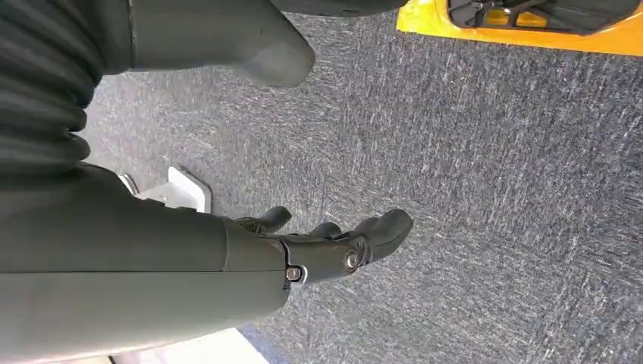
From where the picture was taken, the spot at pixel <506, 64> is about 50.1 cm away.
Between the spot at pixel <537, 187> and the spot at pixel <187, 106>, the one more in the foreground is the spot at pixel <537, 187>.
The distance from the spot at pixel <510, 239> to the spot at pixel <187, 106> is 104.0 cm.
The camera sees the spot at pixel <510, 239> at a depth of 55.9 cm.
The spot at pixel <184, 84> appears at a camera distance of 111.4 cm.
